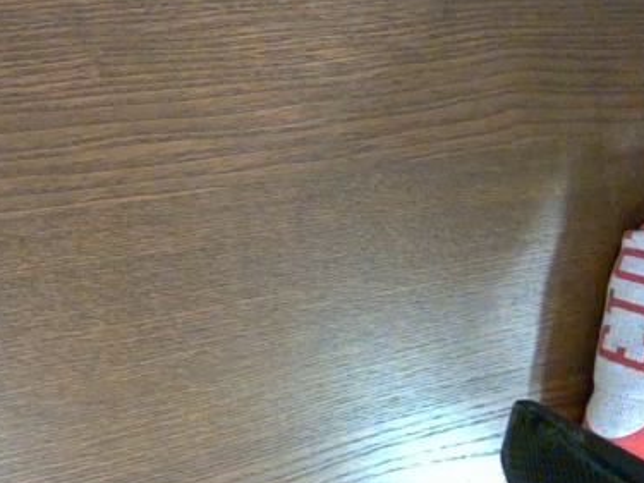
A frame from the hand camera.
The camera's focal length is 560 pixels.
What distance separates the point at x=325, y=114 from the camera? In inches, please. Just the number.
9.9
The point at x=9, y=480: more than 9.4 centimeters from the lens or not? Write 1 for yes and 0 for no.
1
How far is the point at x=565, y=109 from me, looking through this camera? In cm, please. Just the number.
29.3
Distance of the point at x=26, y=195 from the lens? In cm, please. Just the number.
21.4
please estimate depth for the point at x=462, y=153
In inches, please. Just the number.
10.9
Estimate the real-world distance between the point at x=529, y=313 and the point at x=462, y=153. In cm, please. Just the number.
9.2
